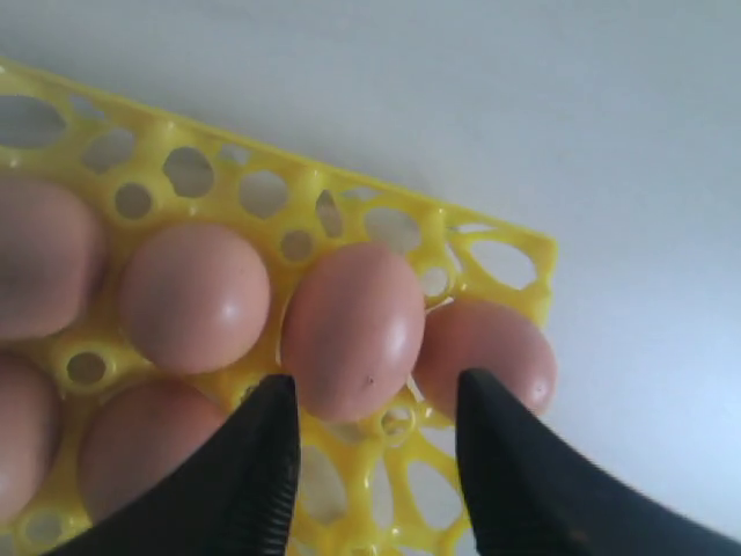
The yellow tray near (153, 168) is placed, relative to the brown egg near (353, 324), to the left in this shot.
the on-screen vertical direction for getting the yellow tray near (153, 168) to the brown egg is down
